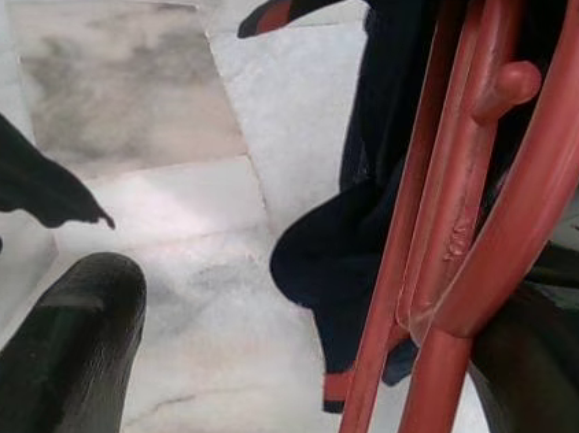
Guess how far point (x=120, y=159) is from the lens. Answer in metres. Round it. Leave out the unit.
0.84
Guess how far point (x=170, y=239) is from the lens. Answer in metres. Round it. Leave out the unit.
0.80
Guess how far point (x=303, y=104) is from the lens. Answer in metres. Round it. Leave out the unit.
0.87
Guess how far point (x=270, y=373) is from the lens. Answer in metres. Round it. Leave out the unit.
0.72
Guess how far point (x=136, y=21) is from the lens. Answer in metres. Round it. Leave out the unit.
0.93
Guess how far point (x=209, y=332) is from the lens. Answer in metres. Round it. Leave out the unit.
0.75
